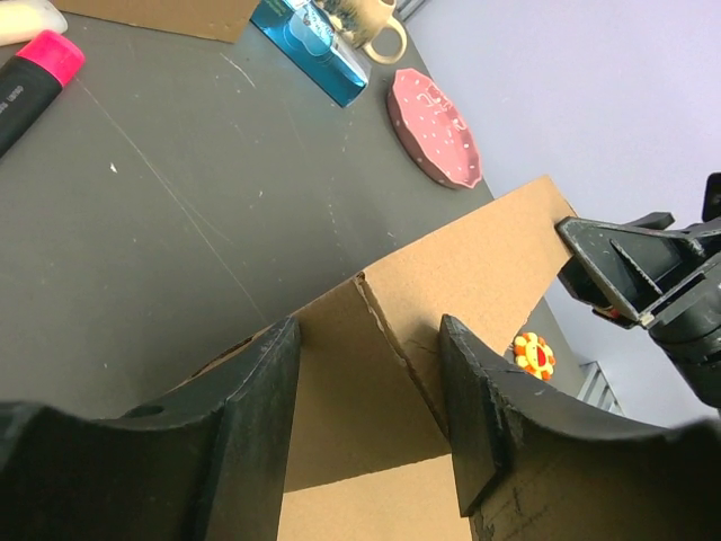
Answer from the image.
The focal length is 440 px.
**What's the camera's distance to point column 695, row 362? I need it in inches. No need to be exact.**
Roughly 13 in.

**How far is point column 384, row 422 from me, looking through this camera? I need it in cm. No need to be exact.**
I'd say 14 cm.

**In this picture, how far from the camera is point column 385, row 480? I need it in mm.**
About 294 mm.

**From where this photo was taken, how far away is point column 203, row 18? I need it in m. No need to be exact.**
Around 0.37 m.

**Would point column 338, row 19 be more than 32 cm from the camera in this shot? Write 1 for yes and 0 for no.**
1

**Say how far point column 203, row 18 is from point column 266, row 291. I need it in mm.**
roughly 242 mm

